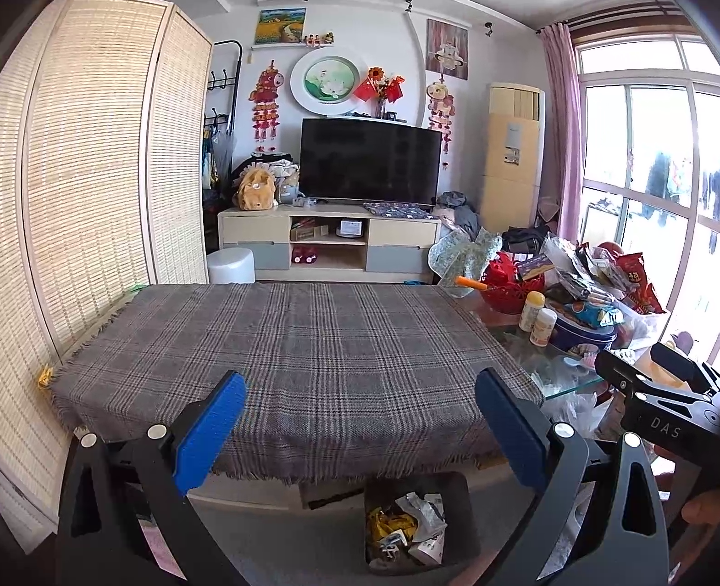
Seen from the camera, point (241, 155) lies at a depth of 6.3ft.
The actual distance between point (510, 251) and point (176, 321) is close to 6.3ft.
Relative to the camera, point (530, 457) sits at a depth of 0.2ft.
